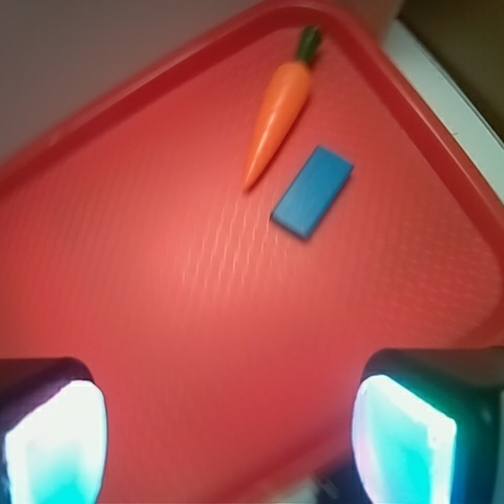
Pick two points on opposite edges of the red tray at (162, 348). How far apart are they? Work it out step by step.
True span ≈ 30.9 cm
Edges: (97, 101), (335, 458)
Span in pixels = √((335 − 97)² + (458 − 101)²) = 429 px
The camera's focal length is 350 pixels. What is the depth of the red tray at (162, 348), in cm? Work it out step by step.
Depth = focal length × true span ÷ span in pixels = 350 × 30.9 ÷ 429 = 25.2 cm
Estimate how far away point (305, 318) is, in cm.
23.9
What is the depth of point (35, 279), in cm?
26.4
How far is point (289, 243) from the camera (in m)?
0.247
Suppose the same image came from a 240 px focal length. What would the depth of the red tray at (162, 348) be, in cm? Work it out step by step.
Depth = focal length × true span ÷ span in pixels = 240 × 30.9 ÷ 429 = 17.3 cm
